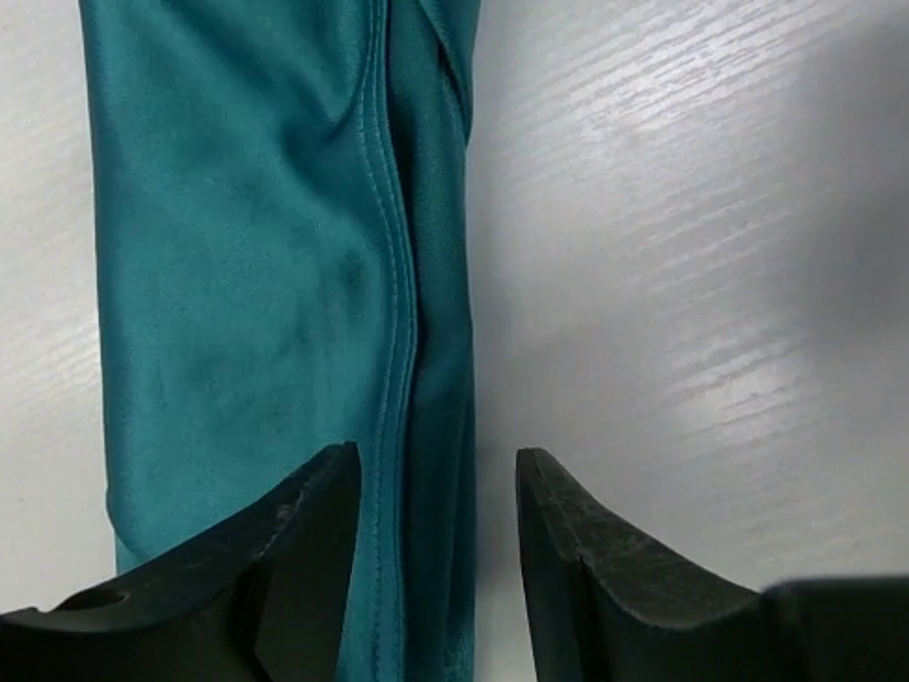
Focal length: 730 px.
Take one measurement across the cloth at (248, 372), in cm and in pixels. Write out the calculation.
True span ≈ 8.8 cm
Endpoints: (105, 372), (472, 372)
Span in the image = 472 - 105 = 367 px
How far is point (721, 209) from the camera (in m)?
0.16
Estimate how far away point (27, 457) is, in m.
0.19
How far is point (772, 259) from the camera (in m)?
0.16
